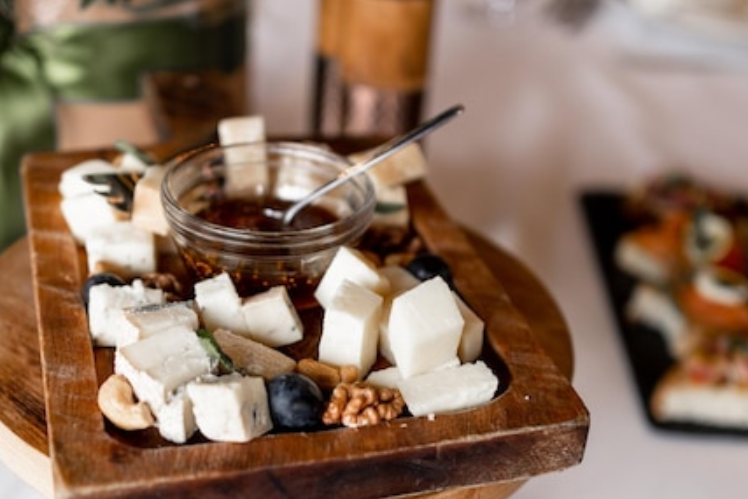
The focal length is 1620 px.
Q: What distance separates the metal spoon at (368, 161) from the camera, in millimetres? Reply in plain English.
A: Measured from the camera, the metal spoon at (368, 161) is 646 mm away.
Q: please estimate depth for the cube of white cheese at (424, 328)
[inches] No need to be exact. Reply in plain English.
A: In this image, the depth of the cube of white cheese at (424, 328) is roughly 23 in.
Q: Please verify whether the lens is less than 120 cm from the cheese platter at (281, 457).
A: Yes
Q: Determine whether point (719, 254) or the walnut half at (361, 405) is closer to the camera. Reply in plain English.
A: In the comparison between point (719, 254) and the walnut half at (361, 405), the closer to the camera is the walnut half at (361, 405).
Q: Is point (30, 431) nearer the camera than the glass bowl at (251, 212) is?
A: Yes
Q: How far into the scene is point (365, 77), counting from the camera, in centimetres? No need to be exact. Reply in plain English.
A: Point (365, 77) appears at a camera distance of 87 cm.
